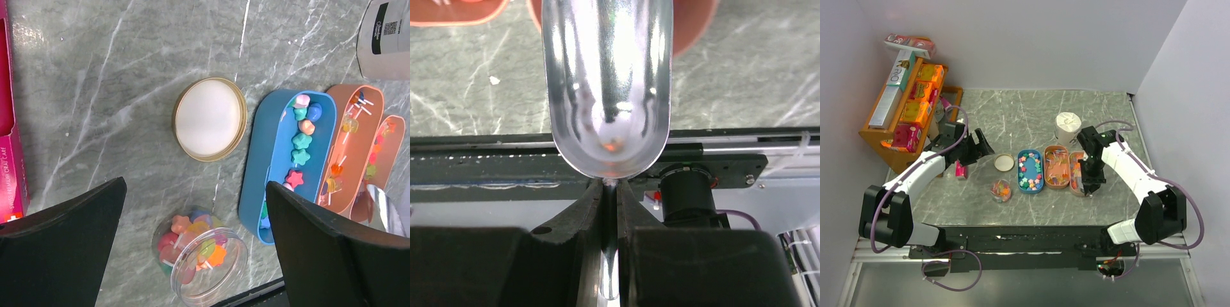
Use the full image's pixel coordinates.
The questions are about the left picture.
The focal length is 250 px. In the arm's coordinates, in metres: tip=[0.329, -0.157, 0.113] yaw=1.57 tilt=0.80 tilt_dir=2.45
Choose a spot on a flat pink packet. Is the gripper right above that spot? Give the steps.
Flat pink packet: at (10, 128)
Going straight down, the gripper lands at: (138, 147)
Gap right in the picture ~ -0.089 m
Gap up in the picture ~ 0.031 m
Picture right, in the arm's axes = (cos(yaw), sin(yaw)) = (cos(1.57), sin(1.57)) = (0.001, 1.000)
Picture up, in the arm's axes = (-sin(yaw), cos(yaw)) = (-1.000, 0.001)
Move = gap right * picture right + gap up * picture up = -0.089 * (0.001, 1.000) + 0.031 * (-1.000, 0.001) = (-0.031, -0.089) m
Target = tip + move = (0.329, -0.157) + (-0.031, -0.089) = (0.298, -0.246) m
Length of the move = sqrt((-0.031)**2 + (-0.089)**2) = 0.094 m
Lined up (within 0.02 m)? 0.094 >= 0.02, so no
